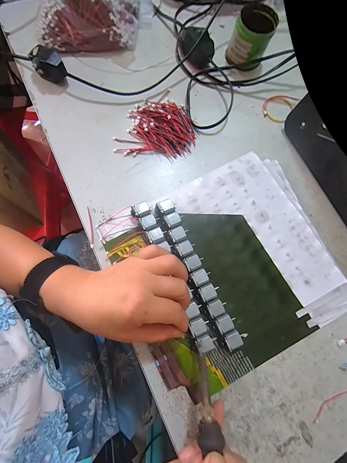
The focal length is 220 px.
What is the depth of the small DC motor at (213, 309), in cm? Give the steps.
Endpoints: (206, 314), (223, 304)
True span: about 2.3 cm
Span in the image = sqrt((223 - 206)^2 + (314 - 304)^2) = 20 px
Depth = focal length * true span / span in the image = 220 * 2.3 / 20 = 25.3 cm
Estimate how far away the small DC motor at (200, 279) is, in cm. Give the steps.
Endpoints: (189, 282), (208, 275)
True span: about 2.4 cm
Span in the image = sqrt((208 - 189)^2 + (282 - 275)^2) = 20 px
Depth = focal length * true span / span in the image = 220 * 2.4 / 20 = 26.4 cm
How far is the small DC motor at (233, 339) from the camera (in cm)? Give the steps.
Endpoints: (223, 345), (242, 335)
True span: about 2.5 cm
Span in the image = sqrt((242 - 223)^2 + (345 - 335)^2) = 21 px
Depth = focal length * true span / span in the image = 220 * 2.5 / 21 = 26.2 cm
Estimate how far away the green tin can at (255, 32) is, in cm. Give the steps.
Endpoints: (266, 4), (235, 67)
True span: about 10.6 cm
Span in the image = sqrt((266 - 235)^2 + (67 - 4)^2) = 70 px
Depth = focal length * true span / span in the image = 220 * 10.6 / 70 = 33.3 cm
